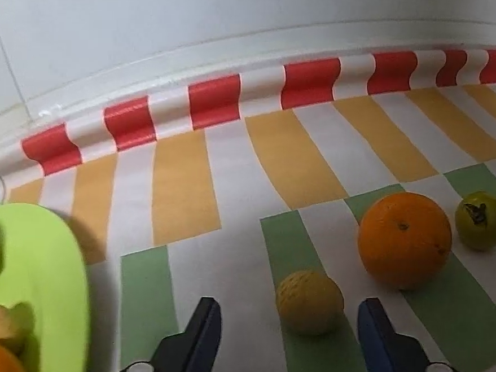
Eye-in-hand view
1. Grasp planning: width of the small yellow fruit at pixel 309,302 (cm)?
2.7
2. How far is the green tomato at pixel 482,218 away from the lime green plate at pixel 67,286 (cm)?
20.0
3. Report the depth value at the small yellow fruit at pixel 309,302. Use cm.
12.7
